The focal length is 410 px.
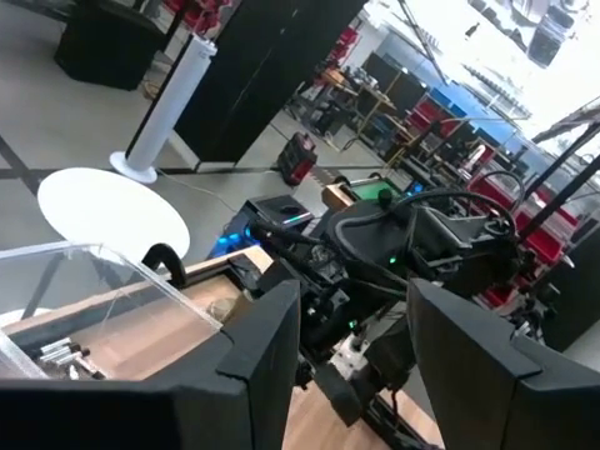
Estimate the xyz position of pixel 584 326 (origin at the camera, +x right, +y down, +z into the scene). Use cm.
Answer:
(298.6, 107.1, 404.3)

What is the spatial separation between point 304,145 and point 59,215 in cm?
347.4

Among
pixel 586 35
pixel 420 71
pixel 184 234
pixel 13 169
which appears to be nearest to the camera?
pixel 184 234

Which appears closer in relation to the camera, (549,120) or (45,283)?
(45,283)

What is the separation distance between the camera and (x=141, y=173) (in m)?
2.758

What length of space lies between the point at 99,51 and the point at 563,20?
473.5 centimetres

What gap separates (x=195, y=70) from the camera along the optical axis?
95.15 inches

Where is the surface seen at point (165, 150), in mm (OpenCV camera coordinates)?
(-1076, -598, 3324)

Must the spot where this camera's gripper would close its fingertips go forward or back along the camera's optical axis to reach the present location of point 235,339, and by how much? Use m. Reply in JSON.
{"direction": "back", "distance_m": 0.038}

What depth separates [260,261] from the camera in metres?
0.978

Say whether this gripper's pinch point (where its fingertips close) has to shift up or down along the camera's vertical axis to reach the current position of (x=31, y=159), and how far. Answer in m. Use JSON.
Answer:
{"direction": "up", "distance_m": 0.371}

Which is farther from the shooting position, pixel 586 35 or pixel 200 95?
pixel 586 35

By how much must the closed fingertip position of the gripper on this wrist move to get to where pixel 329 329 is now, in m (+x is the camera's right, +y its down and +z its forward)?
(0.013, 0.081, 0.283)

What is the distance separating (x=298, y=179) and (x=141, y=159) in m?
1.949

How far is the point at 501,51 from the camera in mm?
4760

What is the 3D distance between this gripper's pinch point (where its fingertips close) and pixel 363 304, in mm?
296

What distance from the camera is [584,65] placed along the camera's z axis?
4.229 m

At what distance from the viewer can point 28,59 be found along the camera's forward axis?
3.073m

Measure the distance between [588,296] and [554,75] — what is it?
8.284 feet

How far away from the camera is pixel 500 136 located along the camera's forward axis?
481.0cm

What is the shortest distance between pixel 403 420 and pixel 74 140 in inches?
102.33

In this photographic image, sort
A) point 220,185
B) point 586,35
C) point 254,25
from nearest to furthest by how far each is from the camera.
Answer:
point 254,25 → point 220,185 → point 586,35

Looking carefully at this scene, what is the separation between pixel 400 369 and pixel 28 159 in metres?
2.306

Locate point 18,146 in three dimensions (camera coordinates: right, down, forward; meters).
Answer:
(-1.514, -0.420, 2.252)

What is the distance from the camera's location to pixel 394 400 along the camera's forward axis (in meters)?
0.773

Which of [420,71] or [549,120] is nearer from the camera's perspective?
[549,120]

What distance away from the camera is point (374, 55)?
212.94 inches
